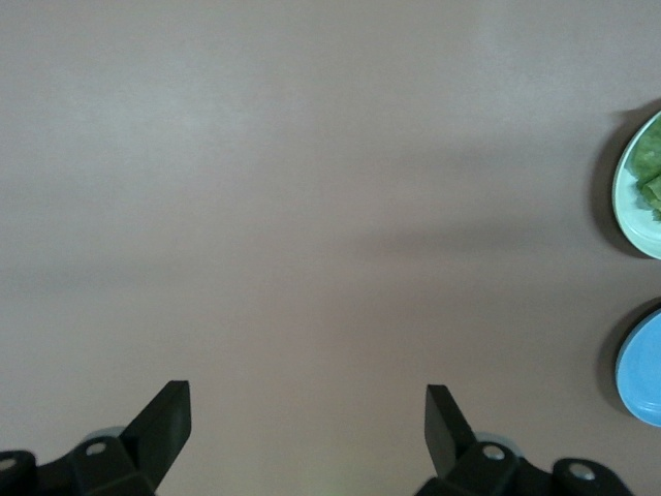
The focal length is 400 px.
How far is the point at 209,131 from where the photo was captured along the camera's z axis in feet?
1.500

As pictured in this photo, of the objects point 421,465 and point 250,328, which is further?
point 421,465

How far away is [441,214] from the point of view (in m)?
0.488

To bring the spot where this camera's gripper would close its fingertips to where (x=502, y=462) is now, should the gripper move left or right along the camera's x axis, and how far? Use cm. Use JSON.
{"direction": "right", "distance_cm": 5.3}

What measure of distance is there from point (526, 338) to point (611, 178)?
0.743 feet

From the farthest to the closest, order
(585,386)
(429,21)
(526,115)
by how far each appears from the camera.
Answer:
(585,386) > (526,115) > (429,21)

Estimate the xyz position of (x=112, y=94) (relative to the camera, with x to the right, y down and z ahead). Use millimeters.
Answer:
(-248, -177, 445)

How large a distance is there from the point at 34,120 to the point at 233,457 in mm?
504

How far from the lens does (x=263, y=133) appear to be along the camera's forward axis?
0.459 m

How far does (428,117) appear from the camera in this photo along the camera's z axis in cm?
45.7

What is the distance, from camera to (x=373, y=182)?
1.559 feet

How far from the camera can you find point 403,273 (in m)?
0.507

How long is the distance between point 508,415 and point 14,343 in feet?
2.234

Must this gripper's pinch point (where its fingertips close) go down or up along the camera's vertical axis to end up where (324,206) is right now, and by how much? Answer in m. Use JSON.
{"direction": "up", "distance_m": 0.118}

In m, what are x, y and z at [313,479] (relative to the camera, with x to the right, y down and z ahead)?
(-0.030, 0.338, 0.591)

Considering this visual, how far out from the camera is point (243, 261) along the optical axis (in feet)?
1.639

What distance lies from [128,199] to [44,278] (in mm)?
155

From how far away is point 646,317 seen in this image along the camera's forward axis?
1.733 ft

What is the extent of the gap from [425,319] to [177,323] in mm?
324

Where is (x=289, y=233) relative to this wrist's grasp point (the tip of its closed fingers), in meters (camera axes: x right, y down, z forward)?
(-0.043, -0.086, 0.326)

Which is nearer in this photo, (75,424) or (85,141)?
(85,141)

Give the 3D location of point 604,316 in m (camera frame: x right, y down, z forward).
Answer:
(0.361, 0.086, 0.529)

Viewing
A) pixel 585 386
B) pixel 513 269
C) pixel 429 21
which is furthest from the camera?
pixel 585 386

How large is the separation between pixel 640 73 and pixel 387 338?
42.7cm

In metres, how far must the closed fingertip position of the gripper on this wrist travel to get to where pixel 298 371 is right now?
0.393

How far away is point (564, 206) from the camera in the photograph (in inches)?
19.23

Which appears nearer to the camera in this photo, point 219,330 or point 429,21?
point 429,21
